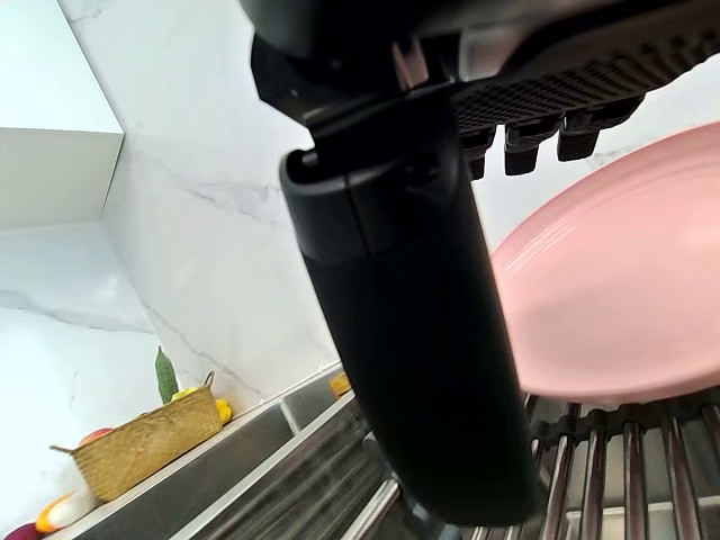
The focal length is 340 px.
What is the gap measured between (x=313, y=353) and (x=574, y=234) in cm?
40.7

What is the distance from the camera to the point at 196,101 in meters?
0.569

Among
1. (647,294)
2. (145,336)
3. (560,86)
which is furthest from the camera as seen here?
(145,336)

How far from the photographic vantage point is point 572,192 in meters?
0.263

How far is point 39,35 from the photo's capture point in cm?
67.0

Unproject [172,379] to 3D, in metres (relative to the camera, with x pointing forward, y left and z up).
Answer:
(0.694, 0.402, -0.218)

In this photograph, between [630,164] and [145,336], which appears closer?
[630,164]

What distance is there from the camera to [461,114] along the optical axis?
6.3 centimetres

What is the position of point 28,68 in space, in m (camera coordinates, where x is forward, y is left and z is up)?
(0.627, 0.654, 0.394)

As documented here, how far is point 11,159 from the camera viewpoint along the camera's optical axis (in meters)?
0.609

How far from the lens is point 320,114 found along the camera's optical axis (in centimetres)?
4.6

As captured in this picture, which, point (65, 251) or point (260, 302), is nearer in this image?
point (260, 302)

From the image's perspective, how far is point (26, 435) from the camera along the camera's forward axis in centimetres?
65.5

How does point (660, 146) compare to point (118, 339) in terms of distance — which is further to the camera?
point (118, 339)

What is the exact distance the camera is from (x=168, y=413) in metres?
0.488

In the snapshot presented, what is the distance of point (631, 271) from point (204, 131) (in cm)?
61.7

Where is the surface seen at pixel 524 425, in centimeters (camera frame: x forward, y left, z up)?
(6.1, -2.8, -2.7)

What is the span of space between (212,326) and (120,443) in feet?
0.752

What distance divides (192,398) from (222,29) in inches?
22.21

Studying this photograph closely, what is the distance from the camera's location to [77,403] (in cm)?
73.6

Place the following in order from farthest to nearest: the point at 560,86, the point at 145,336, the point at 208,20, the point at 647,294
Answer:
the point at 145,336 > the point at 208,20 > the point at 647,294 > the point at 560,86

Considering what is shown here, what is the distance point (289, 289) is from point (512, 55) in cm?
52.2

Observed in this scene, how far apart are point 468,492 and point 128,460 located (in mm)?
552
